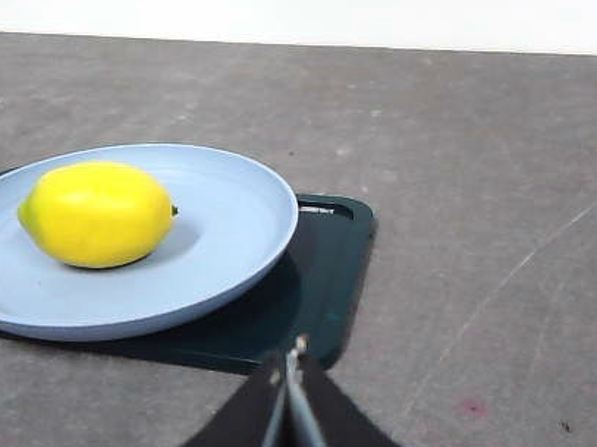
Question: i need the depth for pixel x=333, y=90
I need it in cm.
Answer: About 62.6cm.

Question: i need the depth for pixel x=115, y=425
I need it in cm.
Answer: About 27.8cm.

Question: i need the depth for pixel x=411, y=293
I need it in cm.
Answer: About 35.5cm.

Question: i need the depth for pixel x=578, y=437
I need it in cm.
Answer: About 27.0cm.

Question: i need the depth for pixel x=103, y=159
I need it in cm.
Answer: About 43.6cm.

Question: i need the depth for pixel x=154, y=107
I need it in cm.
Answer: About 59.4cm.

